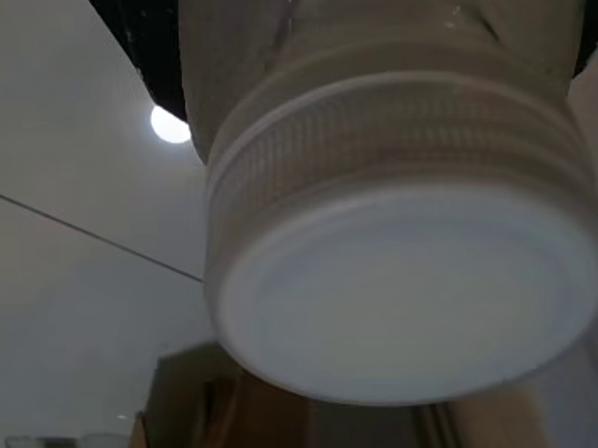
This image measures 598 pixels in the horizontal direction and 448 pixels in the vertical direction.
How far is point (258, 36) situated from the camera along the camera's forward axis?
0.208 feet

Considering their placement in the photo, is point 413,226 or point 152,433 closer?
point 413,226

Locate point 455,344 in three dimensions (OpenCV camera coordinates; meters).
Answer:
(0.016, 0.013, 0.073)

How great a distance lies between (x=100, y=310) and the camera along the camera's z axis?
88.8 centimetres

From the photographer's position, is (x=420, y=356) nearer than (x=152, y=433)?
Yes

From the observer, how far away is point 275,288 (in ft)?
0.206

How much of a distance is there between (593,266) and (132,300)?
0.862 metres

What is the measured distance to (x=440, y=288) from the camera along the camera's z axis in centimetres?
6.5

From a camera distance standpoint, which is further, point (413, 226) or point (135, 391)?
point (135, 391)

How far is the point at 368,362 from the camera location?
0.074 metres

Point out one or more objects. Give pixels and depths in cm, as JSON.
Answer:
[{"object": "white screw cap", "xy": [403, 221], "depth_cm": 5.7}]

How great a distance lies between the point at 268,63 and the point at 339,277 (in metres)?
0.021

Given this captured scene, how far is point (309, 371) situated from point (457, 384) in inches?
0.70

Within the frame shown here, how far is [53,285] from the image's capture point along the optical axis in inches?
34.30

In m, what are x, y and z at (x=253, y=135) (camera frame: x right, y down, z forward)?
(-0.004, -0.008, 0.061)

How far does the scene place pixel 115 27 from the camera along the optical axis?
7.2 cm

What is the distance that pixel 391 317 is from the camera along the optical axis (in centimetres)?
6.8

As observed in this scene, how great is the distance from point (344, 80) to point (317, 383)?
35 millimetres
